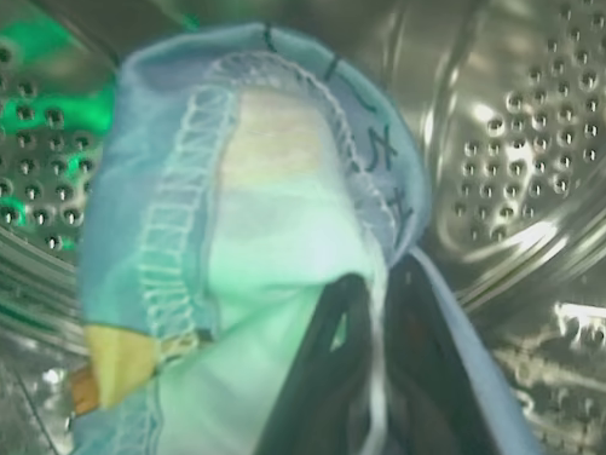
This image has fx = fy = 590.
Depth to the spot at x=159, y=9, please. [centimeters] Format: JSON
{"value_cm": 28.8}
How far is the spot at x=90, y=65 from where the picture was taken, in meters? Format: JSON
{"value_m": 0.303}
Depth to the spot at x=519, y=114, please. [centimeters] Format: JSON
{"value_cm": 30.2}
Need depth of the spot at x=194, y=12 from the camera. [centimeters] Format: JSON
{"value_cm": 28.4}
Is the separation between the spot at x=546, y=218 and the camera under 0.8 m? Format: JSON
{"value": true}
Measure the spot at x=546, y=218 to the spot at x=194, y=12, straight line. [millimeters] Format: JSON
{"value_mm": 216}
